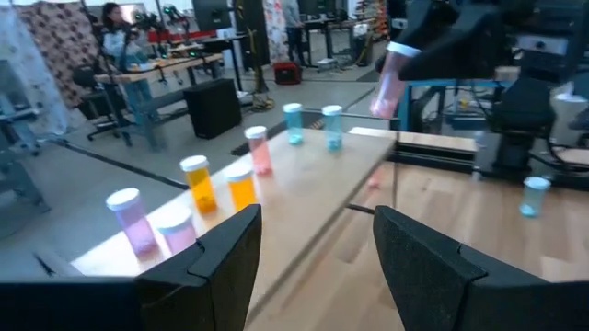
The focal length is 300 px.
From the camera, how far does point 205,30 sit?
3857 mm

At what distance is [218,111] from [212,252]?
3.429 meters

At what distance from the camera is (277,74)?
521.9 cm

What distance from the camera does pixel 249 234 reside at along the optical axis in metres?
0.084

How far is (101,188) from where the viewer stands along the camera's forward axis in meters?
2.595

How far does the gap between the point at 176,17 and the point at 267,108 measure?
5.071ft

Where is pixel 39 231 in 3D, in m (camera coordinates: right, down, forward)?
(-1.855, 0.456, 2.125)

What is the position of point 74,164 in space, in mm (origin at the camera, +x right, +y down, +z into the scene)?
(-2403, -43, 3188)

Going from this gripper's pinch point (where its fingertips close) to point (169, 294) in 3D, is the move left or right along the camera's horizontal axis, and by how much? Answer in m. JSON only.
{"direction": "left", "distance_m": 0.027}

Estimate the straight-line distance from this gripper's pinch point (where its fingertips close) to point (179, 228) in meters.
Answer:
0.151

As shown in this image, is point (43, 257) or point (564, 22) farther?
point (43, 257)

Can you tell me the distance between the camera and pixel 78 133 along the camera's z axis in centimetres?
414.3

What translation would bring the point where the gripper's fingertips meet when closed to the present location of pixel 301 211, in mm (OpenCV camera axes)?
(-5, 28, 208)

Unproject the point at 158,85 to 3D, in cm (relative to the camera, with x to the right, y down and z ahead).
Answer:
(-164.9, -98.5, 355.3)

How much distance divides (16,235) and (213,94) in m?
2.034

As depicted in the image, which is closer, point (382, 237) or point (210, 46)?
point (382, 237)

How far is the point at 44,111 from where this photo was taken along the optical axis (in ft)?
12.103

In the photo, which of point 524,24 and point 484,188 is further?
point 484,188

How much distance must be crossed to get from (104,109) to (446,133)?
12.751 feet

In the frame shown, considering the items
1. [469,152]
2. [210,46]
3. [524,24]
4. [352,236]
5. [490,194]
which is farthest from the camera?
[210,46]

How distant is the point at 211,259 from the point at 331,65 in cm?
598.9

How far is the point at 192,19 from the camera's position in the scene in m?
3.755

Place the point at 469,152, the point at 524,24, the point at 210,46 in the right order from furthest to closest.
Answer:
the point at 210,46, the point at 469,152, the point at 524,24

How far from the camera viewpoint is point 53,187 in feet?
8.971

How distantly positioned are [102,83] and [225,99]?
1392 mm

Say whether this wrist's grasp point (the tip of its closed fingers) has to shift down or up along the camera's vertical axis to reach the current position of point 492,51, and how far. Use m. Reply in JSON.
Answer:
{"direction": "up", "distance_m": 0.105}

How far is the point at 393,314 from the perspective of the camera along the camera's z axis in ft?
1.174
